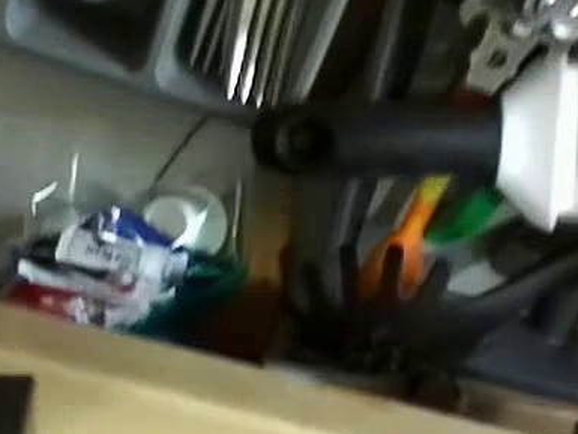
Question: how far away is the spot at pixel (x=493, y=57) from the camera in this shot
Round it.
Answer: 42 cm

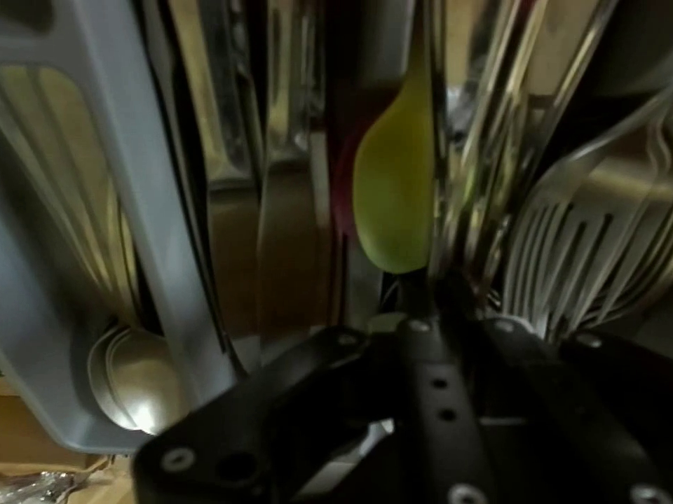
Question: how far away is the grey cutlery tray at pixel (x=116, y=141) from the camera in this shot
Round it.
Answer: 12 cm

